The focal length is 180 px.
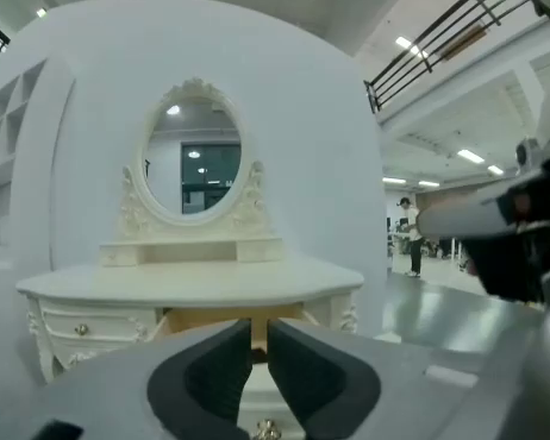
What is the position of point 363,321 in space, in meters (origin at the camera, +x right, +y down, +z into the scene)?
(0.514, 0.567, 0.885)

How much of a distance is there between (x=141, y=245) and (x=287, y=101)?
94.4cm

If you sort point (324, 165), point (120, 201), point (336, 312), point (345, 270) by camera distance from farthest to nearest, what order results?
point (324, 165), point (120, 201), point (345, 270), point (336, 312)

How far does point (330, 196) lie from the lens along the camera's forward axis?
0.88 meters

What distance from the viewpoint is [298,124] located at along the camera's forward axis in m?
0.85

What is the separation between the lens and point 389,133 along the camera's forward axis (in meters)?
2.82

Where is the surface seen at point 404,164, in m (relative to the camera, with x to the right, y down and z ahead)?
(3.278, -1.433, 4.044)

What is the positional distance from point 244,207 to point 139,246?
442 mm

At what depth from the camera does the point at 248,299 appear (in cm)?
33.7

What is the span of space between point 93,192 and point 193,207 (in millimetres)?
512

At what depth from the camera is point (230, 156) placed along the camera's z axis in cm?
79.0

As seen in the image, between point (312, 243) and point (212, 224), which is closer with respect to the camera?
point (212, 224)

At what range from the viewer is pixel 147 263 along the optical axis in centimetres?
58.1

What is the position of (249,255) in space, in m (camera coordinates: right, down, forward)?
(-0.091, 0.126, 0.629)

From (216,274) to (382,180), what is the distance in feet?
3.33

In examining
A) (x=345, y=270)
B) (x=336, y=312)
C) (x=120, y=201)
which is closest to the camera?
(x=336, y=312)

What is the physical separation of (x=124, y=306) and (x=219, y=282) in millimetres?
229

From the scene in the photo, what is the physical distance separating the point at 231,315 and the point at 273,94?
0.98 m

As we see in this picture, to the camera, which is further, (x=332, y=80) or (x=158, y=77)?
(x=332, y=80)

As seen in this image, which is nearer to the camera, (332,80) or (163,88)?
(163,88)

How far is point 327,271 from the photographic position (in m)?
0.47

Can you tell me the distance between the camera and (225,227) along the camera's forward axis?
727 millimetres

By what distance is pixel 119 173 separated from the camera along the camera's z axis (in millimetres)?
639
